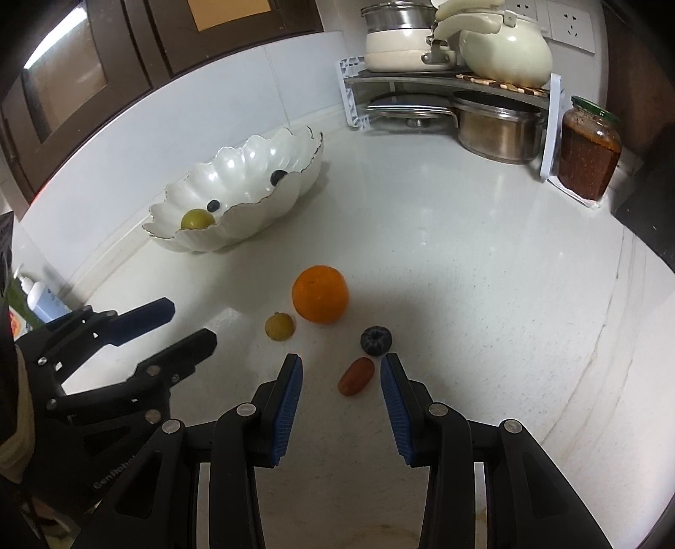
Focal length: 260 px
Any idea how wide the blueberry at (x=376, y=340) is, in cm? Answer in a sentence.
Side to side, the width of the blueberry at (x=376, y=340) is about 2.2 cm.
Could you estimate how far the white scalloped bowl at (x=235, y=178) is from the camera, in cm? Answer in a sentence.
The white scalloped bowl at (x=235, y=178) has a depth from the camera of 40.8 cm.
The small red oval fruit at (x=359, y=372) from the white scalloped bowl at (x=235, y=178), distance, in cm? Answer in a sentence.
The 3D distance between the small red oval fruit at (x=359, y=372) and the white scalloped bowl at (x=235, y=178) comes to 40.4 cm.
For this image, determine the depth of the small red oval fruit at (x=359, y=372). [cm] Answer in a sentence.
The small red oval fruit at (x=359, y=372) appears at a camera distance of 16.5 cm.
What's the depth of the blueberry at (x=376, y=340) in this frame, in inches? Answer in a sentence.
In camera coordinates, the blueberry at (x=376, y=340) has a depth of 7.0 in.
